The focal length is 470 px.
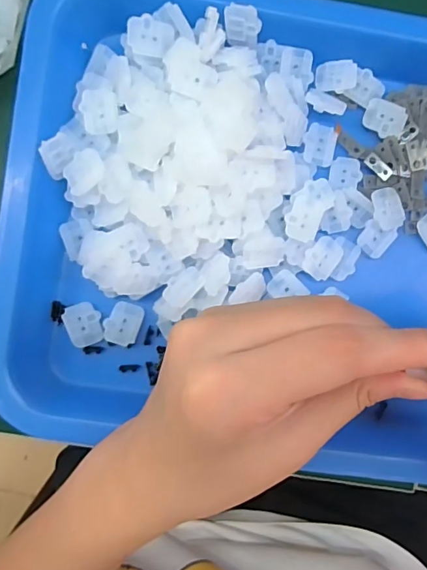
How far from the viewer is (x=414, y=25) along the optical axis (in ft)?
0.788

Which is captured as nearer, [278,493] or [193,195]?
[193,195]

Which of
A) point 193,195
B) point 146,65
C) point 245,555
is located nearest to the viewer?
point 193,195

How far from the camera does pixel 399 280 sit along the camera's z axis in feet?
0.788

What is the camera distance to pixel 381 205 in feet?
0.768

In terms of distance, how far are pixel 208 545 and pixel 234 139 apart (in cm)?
35.9

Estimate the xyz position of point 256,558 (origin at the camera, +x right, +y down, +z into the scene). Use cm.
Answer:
(4.0, 23.8, 40.3)

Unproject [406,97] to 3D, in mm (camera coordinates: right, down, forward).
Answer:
(102, -99, 236)

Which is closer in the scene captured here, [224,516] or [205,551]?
[205,551]

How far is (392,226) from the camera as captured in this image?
0.772 feet

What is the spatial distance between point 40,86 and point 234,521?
1.305 feet

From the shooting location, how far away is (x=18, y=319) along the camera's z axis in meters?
0.238

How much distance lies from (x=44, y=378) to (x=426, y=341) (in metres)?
0.182

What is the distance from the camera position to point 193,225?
224mm

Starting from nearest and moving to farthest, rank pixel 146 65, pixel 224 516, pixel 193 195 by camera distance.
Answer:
pixel 193 195
pixel 146 65
pixel 224 516

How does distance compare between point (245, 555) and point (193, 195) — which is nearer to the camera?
point (193, 195)

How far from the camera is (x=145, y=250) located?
237mm

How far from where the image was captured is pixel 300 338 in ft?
0.463

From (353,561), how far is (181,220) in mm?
352

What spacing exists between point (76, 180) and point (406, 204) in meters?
0.166

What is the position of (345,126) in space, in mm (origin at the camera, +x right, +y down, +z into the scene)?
(71, -85, 244)

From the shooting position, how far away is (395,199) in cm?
23.6

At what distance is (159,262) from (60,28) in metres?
0.116
